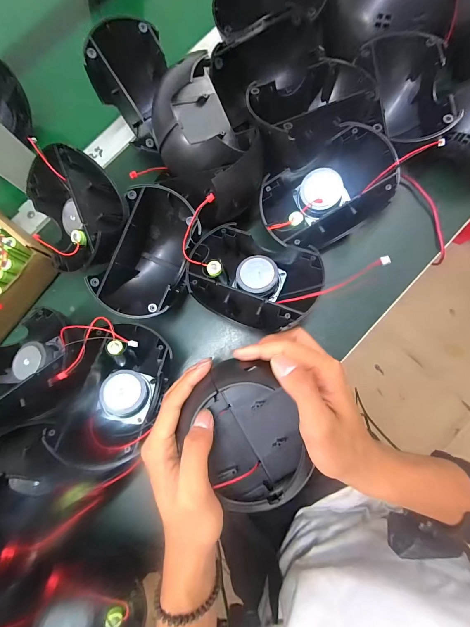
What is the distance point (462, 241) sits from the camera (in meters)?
1.011

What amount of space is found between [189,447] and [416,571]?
1.019 feet

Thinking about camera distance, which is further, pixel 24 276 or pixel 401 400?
pixel 401 400

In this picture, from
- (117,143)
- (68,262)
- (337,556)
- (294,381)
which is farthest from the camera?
(117,143)

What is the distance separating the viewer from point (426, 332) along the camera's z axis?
102.6 cm

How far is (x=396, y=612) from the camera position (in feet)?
0.806

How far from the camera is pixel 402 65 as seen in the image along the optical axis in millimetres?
317

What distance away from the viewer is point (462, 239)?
101.7 cm

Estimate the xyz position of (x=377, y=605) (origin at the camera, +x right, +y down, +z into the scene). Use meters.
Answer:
(0.133, 0.272, 0.258)

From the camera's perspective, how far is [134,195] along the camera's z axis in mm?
279

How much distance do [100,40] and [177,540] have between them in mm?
485

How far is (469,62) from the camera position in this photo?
350mm

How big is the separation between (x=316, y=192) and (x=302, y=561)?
0.446 metres

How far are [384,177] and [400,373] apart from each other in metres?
0.950

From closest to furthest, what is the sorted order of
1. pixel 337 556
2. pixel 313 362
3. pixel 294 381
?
pixel 294 381
pixel 313 362
pixel 337 556

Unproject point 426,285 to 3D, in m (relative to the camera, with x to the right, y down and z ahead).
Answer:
(0.710, -0.105, 1.028)

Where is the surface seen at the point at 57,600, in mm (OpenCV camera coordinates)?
(-171, 275, 266)

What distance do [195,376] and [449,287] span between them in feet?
3.757

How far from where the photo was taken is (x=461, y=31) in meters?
0.338

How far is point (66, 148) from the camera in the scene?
0.923ft

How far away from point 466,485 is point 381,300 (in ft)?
0.615

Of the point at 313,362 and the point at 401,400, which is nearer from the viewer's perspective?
the point at 313,362
